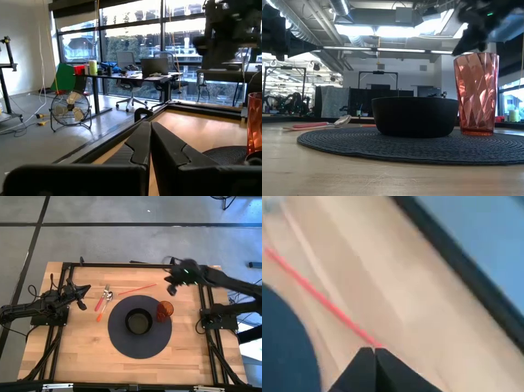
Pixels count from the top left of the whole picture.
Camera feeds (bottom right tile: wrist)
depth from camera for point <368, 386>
7.3 cm
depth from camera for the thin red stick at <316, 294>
38.6 cm
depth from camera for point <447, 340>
37.5 cm
